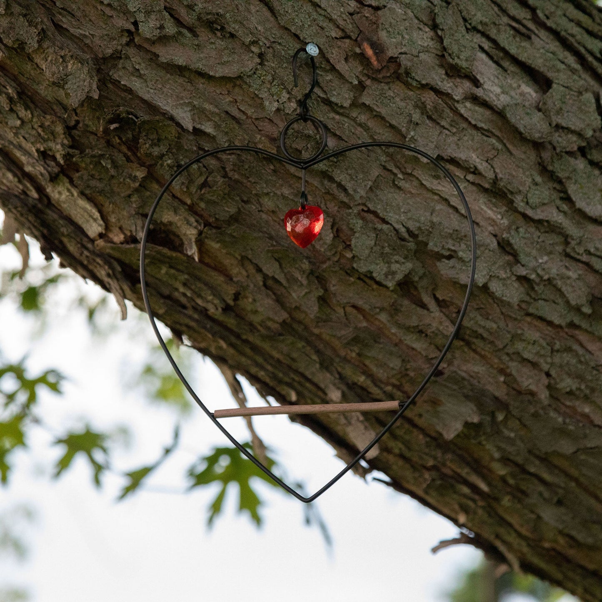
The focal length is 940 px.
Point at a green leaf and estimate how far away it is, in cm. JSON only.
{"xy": [228, 475], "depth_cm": 71.7}
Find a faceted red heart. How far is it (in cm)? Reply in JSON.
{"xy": [304, 224], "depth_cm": 51.9}
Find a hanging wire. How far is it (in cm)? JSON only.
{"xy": [303, 167], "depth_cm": 51.2}
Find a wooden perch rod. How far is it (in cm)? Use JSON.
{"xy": [312, 408], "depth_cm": 47.7}
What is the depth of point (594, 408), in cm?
58.6
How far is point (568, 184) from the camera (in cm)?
55.9
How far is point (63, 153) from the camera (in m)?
0.528
